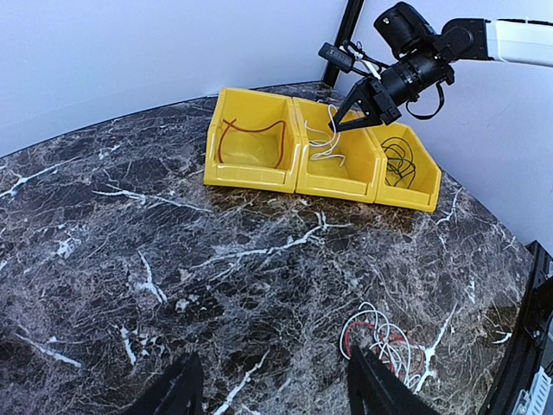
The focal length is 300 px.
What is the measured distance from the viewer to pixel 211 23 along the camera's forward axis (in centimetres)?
49.6

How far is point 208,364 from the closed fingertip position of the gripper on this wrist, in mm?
189

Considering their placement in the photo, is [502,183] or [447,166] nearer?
[502,183]

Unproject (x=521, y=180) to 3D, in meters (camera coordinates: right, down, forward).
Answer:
(0.574, -0.065, 0.503)

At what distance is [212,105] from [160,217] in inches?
11.84

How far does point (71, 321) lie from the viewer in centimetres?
23.8

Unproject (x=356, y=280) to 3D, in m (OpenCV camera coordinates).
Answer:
(0.107, 0.088, 0.346)

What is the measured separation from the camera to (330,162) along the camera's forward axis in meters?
0.498

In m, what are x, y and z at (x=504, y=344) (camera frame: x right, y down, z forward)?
(0.345, 0.199, 0.308)

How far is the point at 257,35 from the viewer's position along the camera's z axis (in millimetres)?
582

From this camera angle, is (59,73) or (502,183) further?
(502,183)

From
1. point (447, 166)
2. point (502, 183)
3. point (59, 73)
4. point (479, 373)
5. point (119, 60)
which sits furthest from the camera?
point (447, 166)

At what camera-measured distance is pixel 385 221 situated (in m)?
0.430

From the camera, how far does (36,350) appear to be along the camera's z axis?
205 mm

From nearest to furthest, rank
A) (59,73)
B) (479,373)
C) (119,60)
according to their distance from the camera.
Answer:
(479,373) < (59,73) < (119,60)

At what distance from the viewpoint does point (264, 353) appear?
0.875ft

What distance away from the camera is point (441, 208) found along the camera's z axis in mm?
489

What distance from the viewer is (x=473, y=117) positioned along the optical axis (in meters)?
0.551

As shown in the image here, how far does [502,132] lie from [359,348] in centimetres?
57.8

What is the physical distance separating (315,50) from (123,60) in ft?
1.675

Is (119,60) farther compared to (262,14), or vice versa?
(262,14)

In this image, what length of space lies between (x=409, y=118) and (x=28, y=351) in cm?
86.2

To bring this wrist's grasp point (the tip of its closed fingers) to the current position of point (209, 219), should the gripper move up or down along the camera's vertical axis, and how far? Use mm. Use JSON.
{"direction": "up", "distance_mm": 41}

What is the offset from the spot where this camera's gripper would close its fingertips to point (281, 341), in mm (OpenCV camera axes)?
(9, 79, 185)

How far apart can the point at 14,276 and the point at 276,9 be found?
2.225 ft

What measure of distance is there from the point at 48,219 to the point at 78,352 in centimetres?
18.2

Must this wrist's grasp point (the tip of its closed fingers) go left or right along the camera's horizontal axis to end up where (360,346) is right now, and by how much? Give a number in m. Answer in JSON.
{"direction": "right", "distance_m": 0.096}
